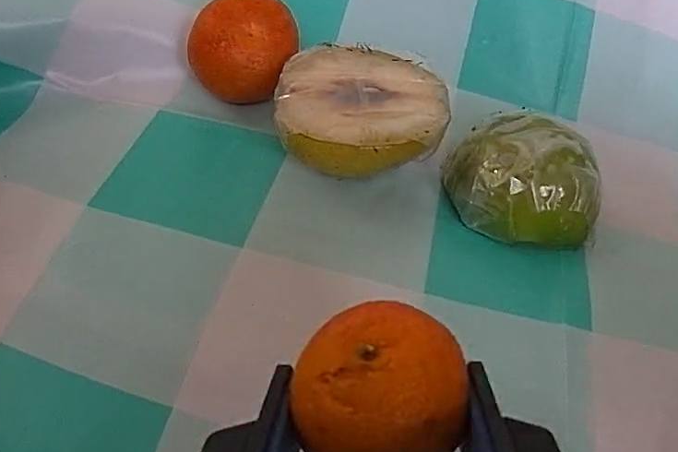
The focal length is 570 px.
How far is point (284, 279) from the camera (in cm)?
16.7
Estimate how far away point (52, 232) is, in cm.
16.1
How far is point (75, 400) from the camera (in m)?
0.13
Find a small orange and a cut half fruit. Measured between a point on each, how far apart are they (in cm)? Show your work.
Small orange: pixel (376, 395), depth ~ 9.7 cm
Cut half fruit: pixel (356, 112), depth ~ 18.3 cm
Offset across the image ~ 7.0 cm
Depth offset = 18.3 - 9.7 = 8.6 cm
Total distance = sqrt(offset across the image**2 + depth offset**2) = sqrt(7.0**2 + 8.6**2) = 11.1 cm
